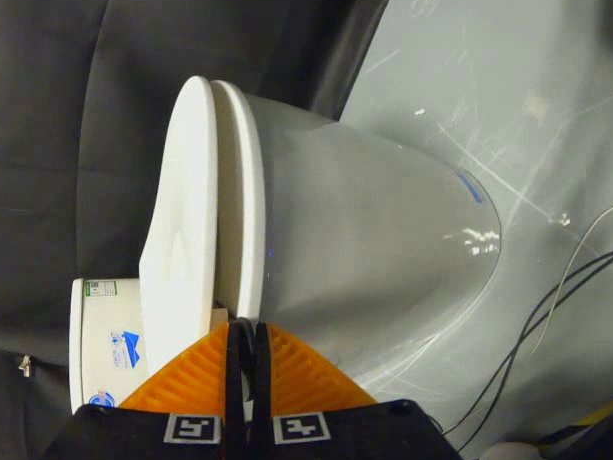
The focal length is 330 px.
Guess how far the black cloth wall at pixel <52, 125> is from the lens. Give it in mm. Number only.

492

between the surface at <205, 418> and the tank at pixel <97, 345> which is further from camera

tank at pixel <97, 345>

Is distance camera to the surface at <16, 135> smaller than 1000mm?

yes

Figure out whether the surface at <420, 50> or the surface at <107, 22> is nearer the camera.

surface at <107, 22>

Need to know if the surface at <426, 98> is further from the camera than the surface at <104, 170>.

no

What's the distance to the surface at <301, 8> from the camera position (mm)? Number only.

549

